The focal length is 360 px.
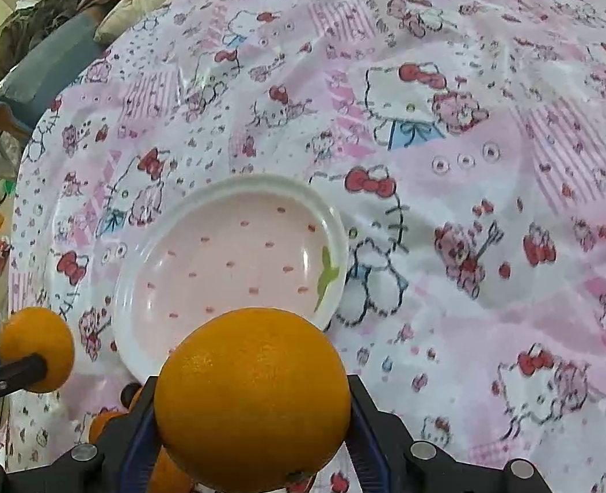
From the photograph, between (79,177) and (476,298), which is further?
(79,177)

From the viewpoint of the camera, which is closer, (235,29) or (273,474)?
(273,474)

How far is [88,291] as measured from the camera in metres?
0.312

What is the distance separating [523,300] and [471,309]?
40 mm

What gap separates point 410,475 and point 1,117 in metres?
0.660

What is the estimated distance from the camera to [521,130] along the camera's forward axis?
0.244 metres

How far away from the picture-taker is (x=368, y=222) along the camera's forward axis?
261 millimetres

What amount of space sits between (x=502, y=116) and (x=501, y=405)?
0.740ft

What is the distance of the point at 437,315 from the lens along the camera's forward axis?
211 millimetres

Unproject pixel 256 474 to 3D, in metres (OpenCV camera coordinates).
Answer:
(-0.010, 0.058, 0.077)

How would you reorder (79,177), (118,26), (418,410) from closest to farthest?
(418,410), (79,177), (118,26)

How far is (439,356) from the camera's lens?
19.1 cm

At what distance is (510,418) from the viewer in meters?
0.156

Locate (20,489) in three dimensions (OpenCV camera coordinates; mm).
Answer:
(-63, 54, 46)

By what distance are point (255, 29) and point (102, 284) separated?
46.3 centimetres

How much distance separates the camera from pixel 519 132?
0.801 feet

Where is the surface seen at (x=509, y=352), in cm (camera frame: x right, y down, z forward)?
(13.3, 6.1, 19.1)

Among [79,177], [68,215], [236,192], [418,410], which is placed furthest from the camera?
[79,177]

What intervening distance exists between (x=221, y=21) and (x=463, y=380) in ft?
2.020

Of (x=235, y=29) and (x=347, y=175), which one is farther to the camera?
(x=235, y=29)

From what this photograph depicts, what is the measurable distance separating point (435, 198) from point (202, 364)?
0.214 m

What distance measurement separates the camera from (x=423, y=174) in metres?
0.263

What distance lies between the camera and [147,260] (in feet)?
0.995
